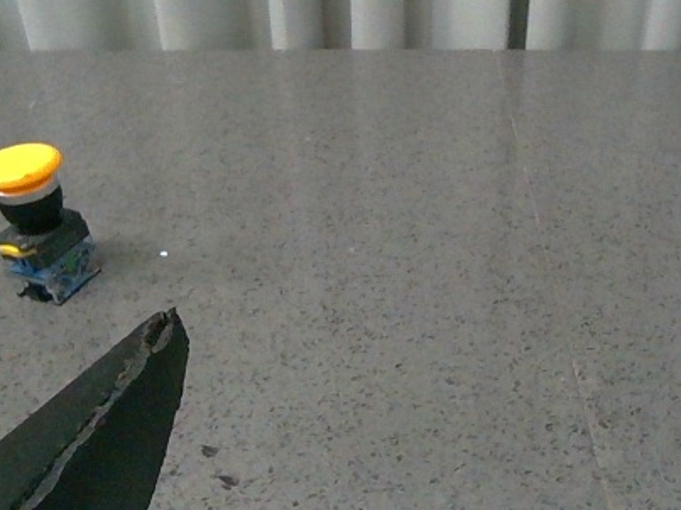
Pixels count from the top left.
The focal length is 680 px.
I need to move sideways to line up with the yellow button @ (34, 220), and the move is 0.178 meters left.
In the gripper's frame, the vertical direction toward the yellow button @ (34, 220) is down.
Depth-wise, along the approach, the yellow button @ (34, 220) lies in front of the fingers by 0.195 meters.
